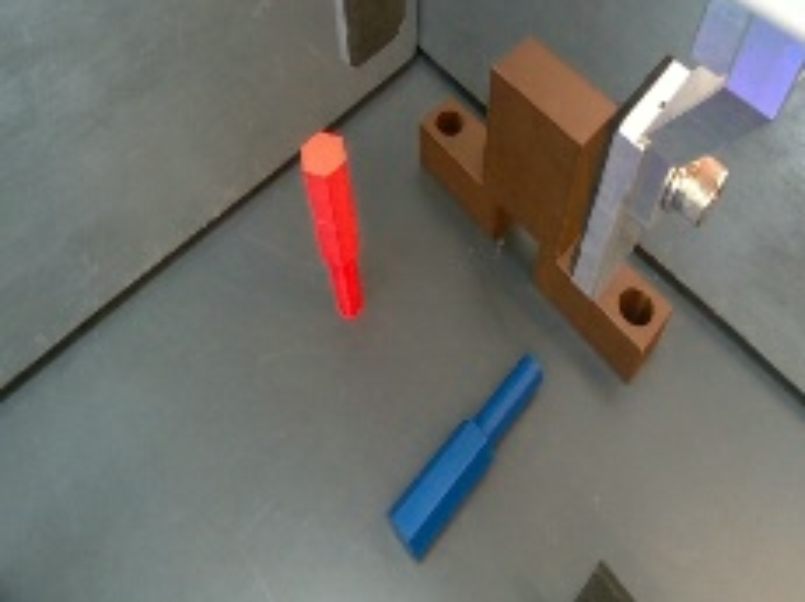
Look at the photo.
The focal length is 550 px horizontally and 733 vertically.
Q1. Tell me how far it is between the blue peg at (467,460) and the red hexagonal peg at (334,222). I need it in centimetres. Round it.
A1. They're about 11 cm apart.

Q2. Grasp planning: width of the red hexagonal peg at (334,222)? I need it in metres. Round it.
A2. Just about 0.02 m.

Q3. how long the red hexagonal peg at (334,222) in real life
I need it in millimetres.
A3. 96 mm, roughly.

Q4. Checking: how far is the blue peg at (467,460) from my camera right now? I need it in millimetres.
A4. I'd estimate 273 mm.

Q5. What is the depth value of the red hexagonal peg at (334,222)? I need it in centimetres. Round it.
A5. 27 cm, roughly.

